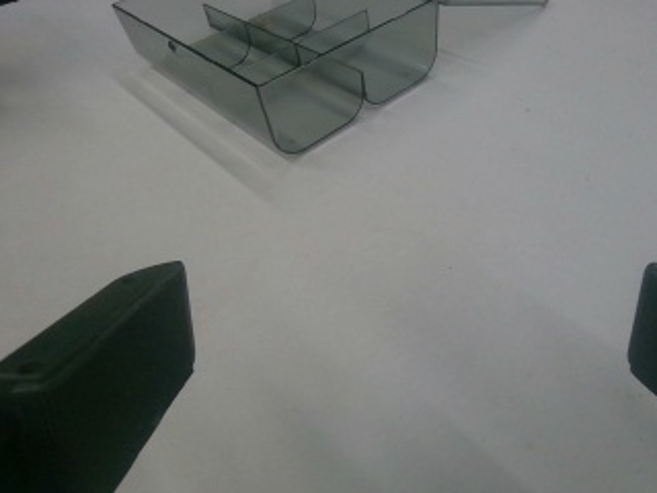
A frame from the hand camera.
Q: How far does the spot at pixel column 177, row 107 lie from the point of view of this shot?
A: 29.5 centimetres.
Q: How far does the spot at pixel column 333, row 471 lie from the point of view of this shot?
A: 13.2 centimetres.
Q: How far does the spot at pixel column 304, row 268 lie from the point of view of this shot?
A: 18.7 centimetres.
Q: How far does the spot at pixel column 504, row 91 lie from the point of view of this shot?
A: 25.4 centimetres.
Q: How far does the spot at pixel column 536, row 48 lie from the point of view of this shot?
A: 28.3 centimetres.
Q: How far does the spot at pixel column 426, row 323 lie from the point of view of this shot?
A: 16.0 centimetres.
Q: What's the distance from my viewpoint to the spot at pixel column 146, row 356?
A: 7.4 centimetres.
